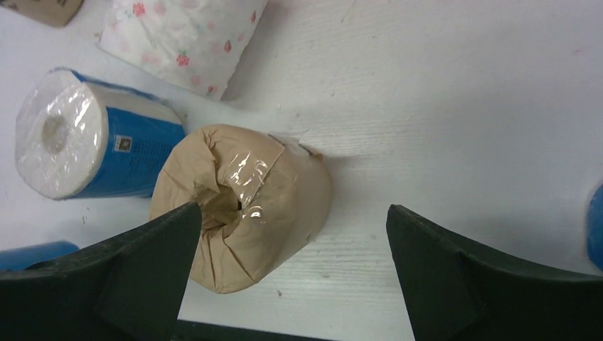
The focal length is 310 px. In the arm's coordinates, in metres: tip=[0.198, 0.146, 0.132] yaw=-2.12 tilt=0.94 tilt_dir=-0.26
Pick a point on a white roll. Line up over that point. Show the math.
White roll: at (180, 38)
Where the gripper would land: (349, 192)
Offset right in the image ≈ -0.112 m
Offset up in the image ≈ 0.119 m
Image right, in the arm's axes = (cos(yaw), sin(yaw)) = (cos(-2.12), sin(-2.12)) = (-0.522, -0.853)
Image up, in the arm's axes = (-sin(yaw), cos(yaw)) = (0.853, -0.522)
Move = offset right × image right + offset up × image up = -0.112 × (-0.522, -0.853) + 0.119 × (0.853, -0.522) = (0.160, 0.033) m
Goal = tip + move = (0.198, 0.146) + (0.160, 0.033) = (0.358, 0.179) m
Length of the move = √(0.160² + 0.033²) = 0.163 m
Lined up before the move (within 0.02 m)? 0.163 ≥ 0.02, so no
